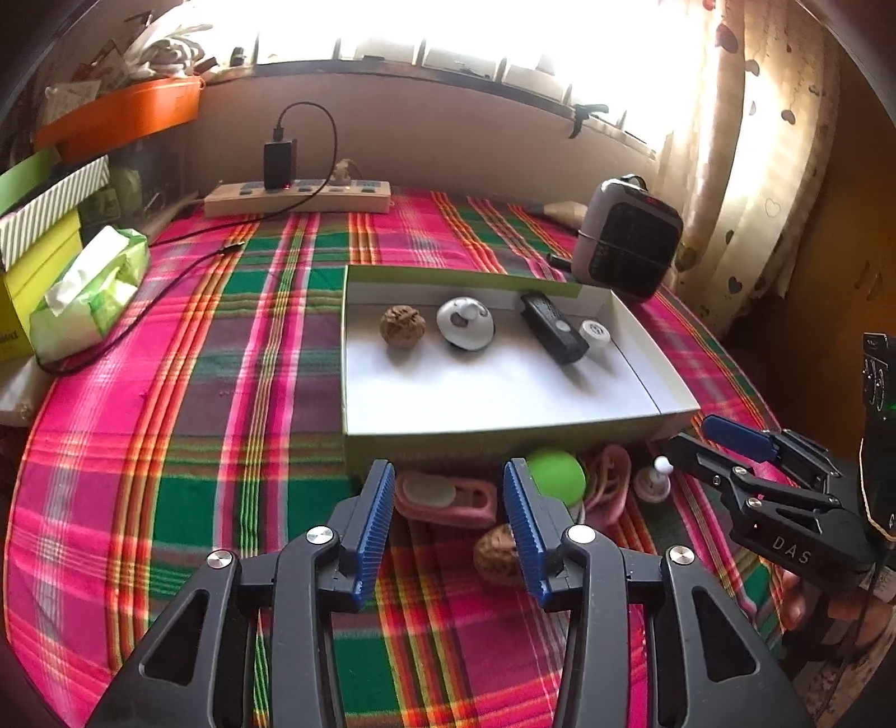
Rotate the picture so its right edge becomes the top. Is the white cap at (595, 332) now below or above the walnut at (402, 326)? Answer: above
If you stood where the camera is, facing the same way, which way, right or left, would you turn your head to look straight at the white cap at (595, 332)? Answer: right
Sliding the camera sideways to get the power strip at (297, 196) out of the shot quickest, which way should it move, right or left? Answer: right
When the wrist drifts left in the image from above the power strip at (297, 196), is it going away from or toward the green ball at (555, 476)? Answer: away from
